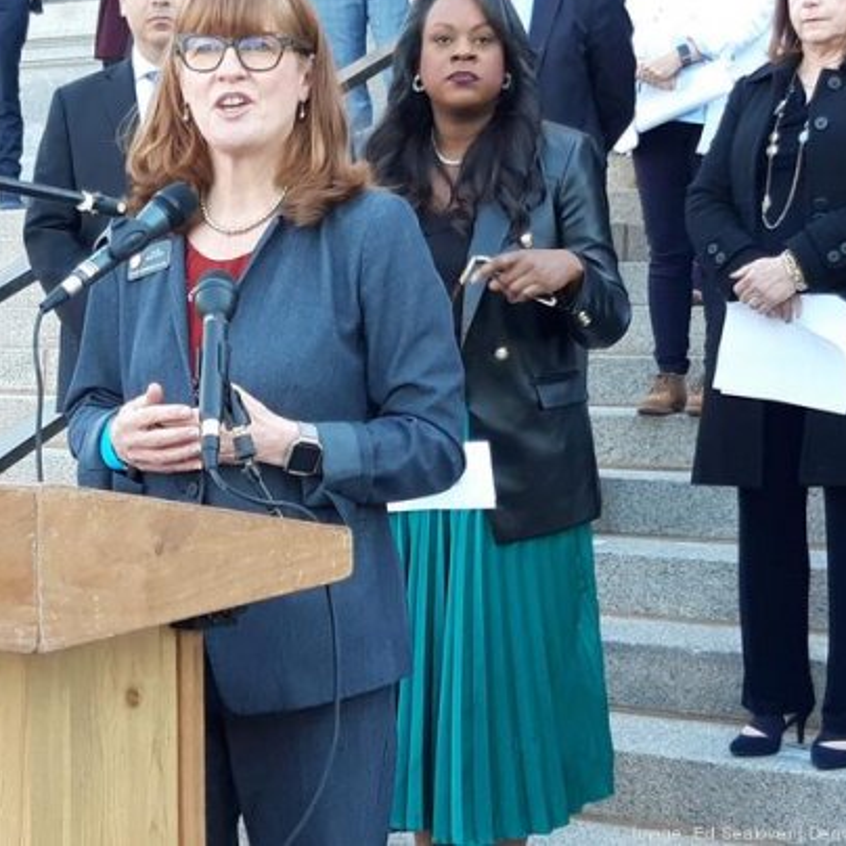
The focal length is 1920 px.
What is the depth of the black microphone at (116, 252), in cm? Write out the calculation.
Opposite edges: (39, 307), (196, 198)
Physical span across the line of sight ≈ 26.8 cm
Span in the image = √((196 − 39)² + (307 − 198)²) = 191 px
Depth = focal length × physical span ÷ span in the image = 1920 × 26.8 ÷ 191 = 269.4 cm
